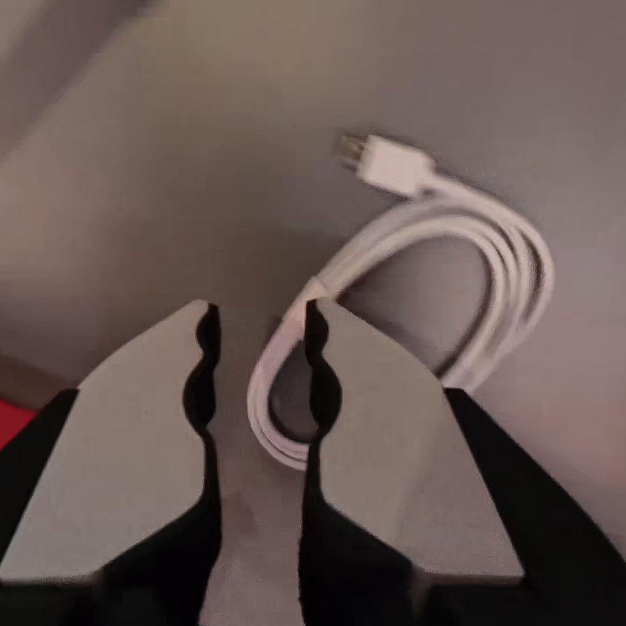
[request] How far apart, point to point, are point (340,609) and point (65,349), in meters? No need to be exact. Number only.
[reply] 0.16
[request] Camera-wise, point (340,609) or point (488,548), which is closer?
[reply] point (488,548)
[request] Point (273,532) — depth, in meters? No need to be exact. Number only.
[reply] 0.20
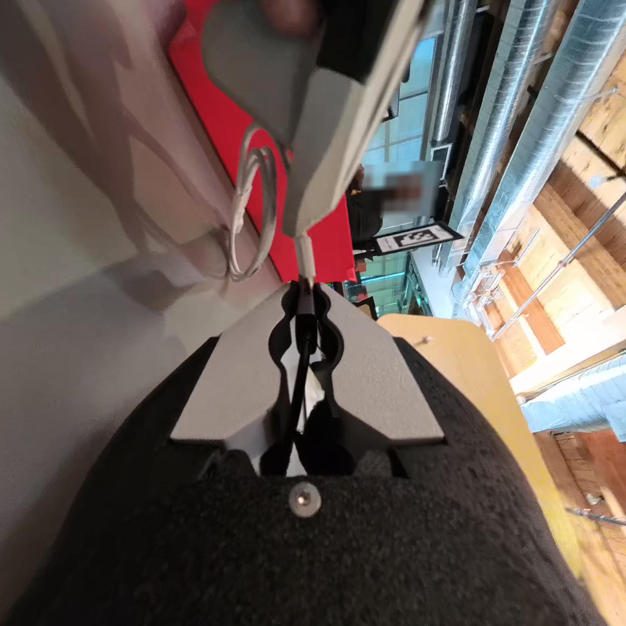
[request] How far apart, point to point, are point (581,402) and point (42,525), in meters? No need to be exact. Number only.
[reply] 3.46
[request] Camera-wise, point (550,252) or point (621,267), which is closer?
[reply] point (621,267)
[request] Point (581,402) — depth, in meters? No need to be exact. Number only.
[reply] 2.42
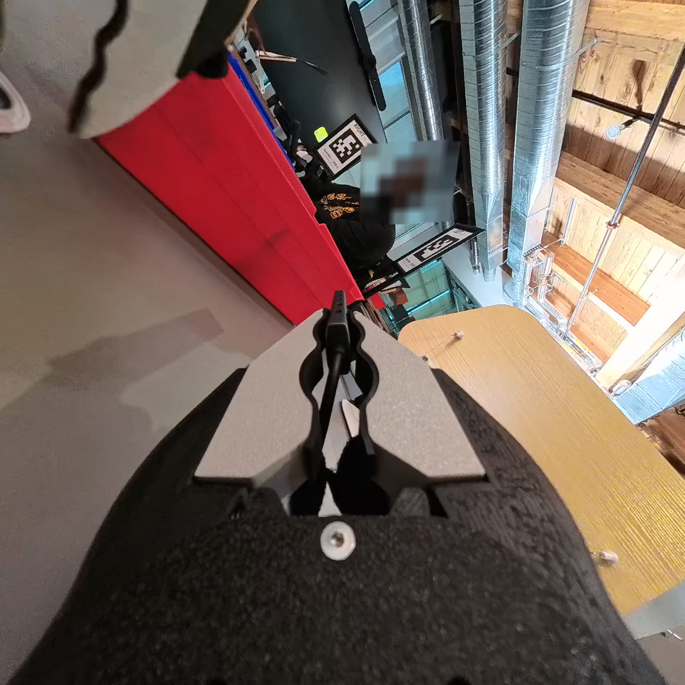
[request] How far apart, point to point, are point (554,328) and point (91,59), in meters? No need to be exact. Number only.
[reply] 5.69
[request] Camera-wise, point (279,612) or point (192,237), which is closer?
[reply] point (279,612)
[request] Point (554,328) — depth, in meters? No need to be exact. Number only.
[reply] 4.64
